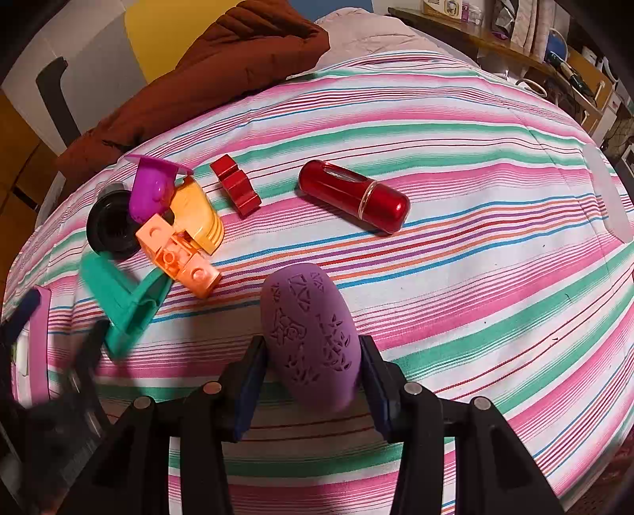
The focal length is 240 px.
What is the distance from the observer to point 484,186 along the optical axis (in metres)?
0.144

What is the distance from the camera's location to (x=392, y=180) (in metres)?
0.159

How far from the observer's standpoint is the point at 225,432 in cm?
6.1

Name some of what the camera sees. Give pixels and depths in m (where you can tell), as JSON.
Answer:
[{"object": "red block", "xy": [235, 190], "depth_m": 0.145}, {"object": "magenta cup", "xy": [148, 190], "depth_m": 0.128}, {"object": "orange block", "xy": [178, 258], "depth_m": 0.128}, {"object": "purple egg-shaped case", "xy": [313, 337], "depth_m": 0.098}, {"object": "black ring", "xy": [111, 230]}, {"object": "green plastic bracket", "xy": [123, 305], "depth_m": 0.113}]

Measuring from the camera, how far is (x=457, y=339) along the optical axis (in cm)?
11.3

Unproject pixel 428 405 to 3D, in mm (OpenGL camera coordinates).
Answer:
(38, -42, -65)

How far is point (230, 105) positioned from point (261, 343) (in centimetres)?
27.6

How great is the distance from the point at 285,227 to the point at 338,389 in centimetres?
10.5

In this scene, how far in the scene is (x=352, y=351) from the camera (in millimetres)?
98

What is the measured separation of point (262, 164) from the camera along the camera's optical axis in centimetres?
18.0

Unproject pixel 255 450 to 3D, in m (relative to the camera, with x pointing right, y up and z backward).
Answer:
(-0.031, -0.095, -0.106)

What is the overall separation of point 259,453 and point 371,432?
0.202ft

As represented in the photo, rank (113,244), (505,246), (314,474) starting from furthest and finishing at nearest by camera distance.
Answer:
1. (113,244)
2. (505,246)
3. (314,474)

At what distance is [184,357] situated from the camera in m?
0.132

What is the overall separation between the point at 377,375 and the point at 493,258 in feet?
0.369

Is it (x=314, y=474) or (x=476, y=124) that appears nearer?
(x=314, y=474)

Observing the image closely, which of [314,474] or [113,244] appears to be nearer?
[314,474]

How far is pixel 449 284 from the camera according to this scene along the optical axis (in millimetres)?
126
